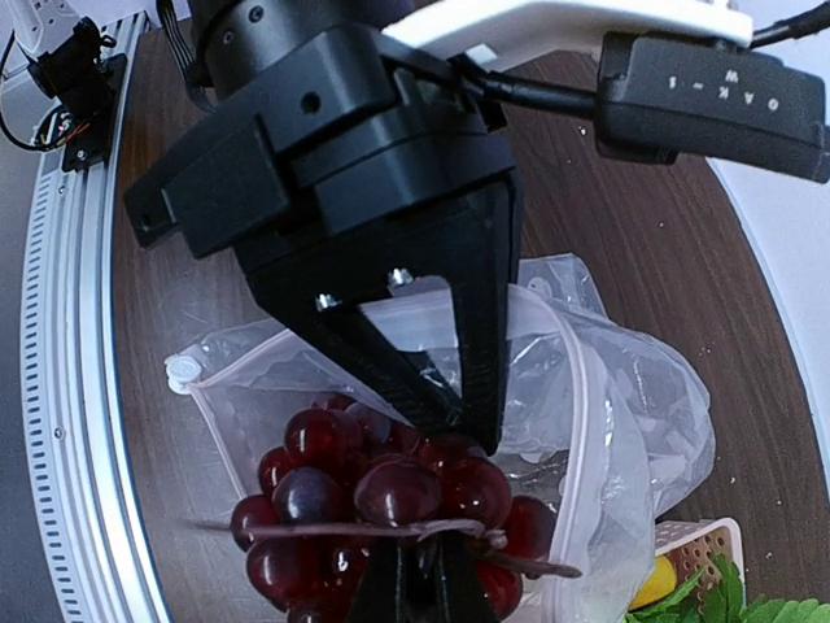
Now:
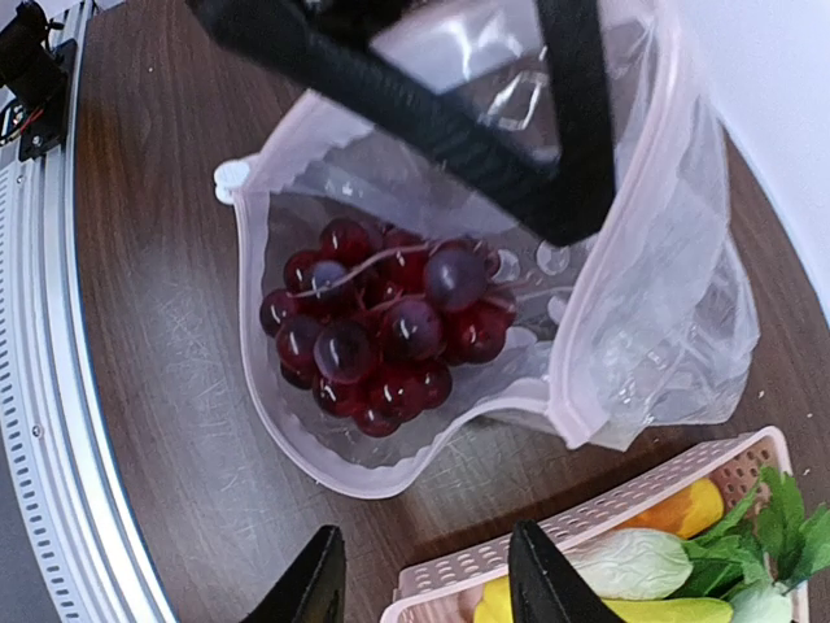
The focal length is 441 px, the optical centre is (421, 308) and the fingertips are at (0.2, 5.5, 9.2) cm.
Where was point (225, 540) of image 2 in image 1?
[224, 555]
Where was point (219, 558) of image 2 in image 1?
[217, 571]
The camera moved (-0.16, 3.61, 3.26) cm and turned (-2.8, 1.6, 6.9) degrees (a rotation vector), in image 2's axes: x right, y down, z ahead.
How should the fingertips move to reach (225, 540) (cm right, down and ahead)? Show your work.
In image 1: (224, 555)
Lens distortion: significant, but it mostly cancels in the depth
With the camera's turn undone = (224, 555) rotated by (2.8, -1.6, -6.9) degrees = (244, 552)
Parallax in x = 244 − 225 = 19 px
Pixels from centre = 244 − 421 = -177 px
Depth = (focal length × move right − pixels from centre × move ahead) / parallax = (441 × (-0.16) − (-177) × 3.26) / 19 = (-70.56 − (-577.02)) / 19 = 506.46 / 19 = 26.7 cm
Right of the camera ≈ -14.3 cm
Down from the camera ≈ 16.8 cm
Offset = (right, down, depth) − fingertips = (-14.3, 16.8, 26.7) − (0.2, 5.5, 9.2) = (-14.5, 11.3, 17.5) cm
Would the fingertips close on that exact spot? no
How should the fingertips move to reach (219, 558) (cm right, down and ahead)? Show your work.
In image 1: (217, 571)
Lens distortion: significant, but it mostly cancels in the depth
With the camera's turn undone = (217, 571) rotated by (2.8, -1.6, -6.9) degrees = (239, 568)
Parallax in x = 239 − 219 = 20 px
Pixels from centre = 239 − 421 = -182 px
Depth = (focal length × move right − pixels from centre × move ahead) / parallax = (441 × (-0.16) − (-182) × 3.26) / 20 = (-70.56 − (-593.32)) / 20 = 522.76 / 20 = 26.1 cm
Right of the camera ≈ -14.6 cm
Down from the camera ≈ 18.1 cm
Offset = (right, down, depth) − fingertips = (-14.6, 18.1, 26.1) − (0.2, 5.5, 9.2) = (-14.8, 12.6, 16.9) cm
Would the fingertips close on that exact spot? no
